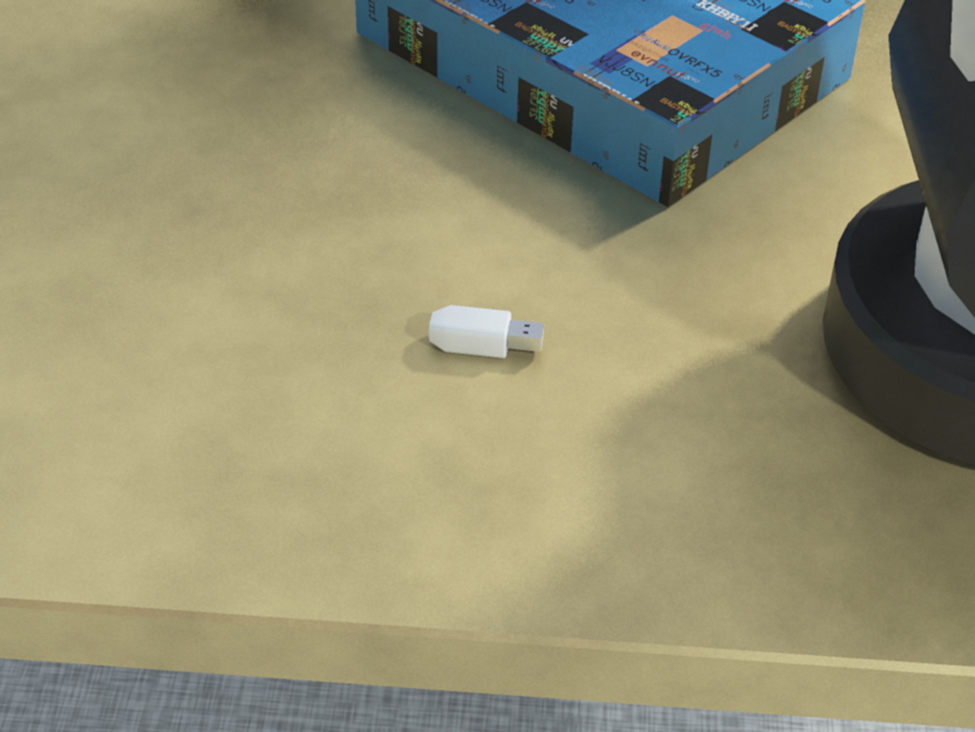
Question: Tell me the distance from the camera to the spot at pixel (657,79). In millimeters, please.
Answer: 665

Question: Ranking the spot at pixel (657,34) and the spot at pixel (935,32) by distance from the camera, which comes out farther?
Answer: spot at pixel (657,34)

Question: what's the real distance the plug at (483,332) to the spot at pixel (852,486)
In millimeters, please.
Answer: 134

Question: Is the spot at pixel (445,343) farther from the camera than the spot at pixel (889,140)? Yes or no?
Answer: no

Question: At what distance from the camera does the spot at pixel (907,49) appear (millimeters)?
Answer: 566

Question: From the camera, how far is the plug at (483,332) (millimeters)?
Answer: 600

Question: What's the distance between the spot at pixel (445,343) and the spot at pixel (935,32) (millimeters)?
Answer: 192

